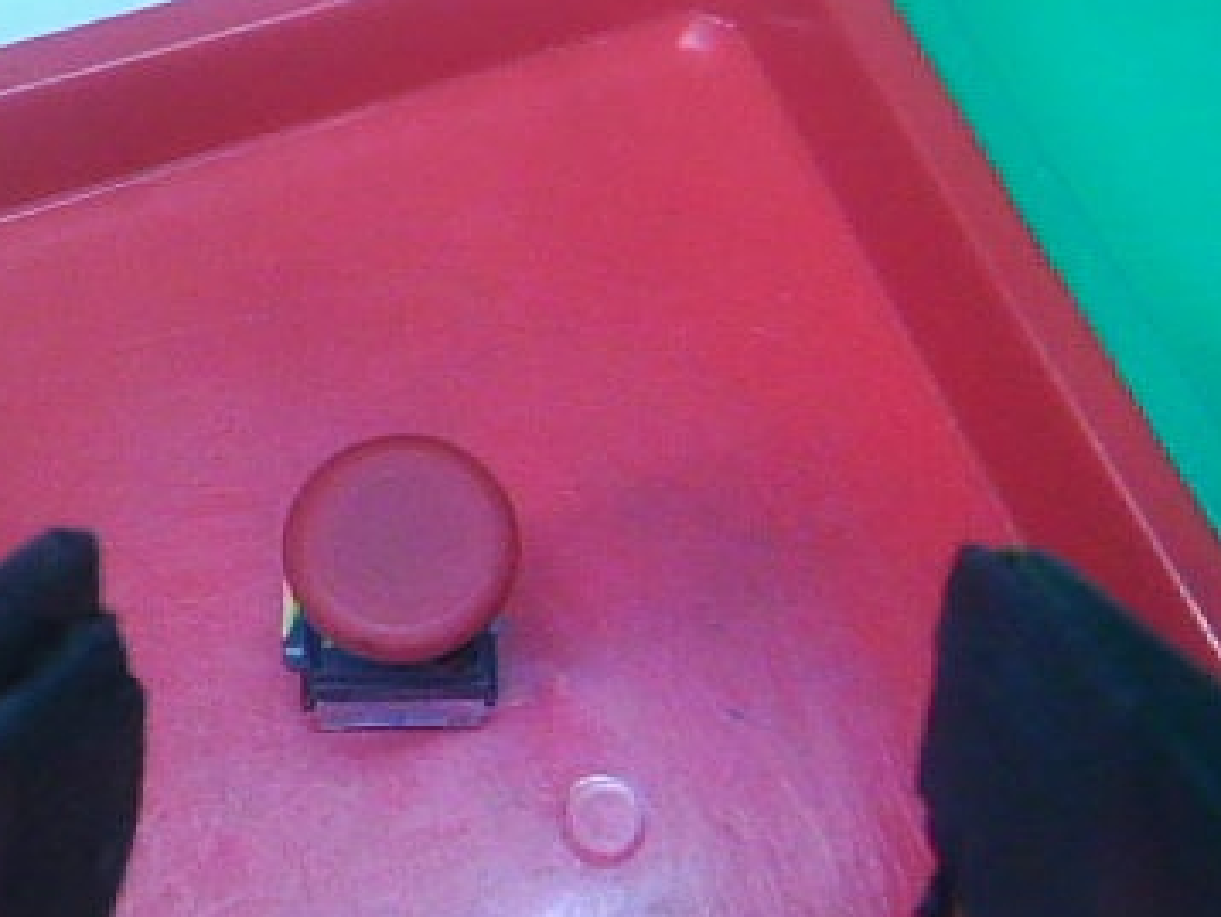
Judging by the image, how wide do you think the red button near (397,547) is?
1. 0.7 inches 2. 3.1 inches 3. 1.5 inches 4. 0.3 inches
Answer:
3
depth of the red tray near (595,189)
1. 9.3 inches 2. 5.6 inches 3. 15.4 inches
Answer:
3
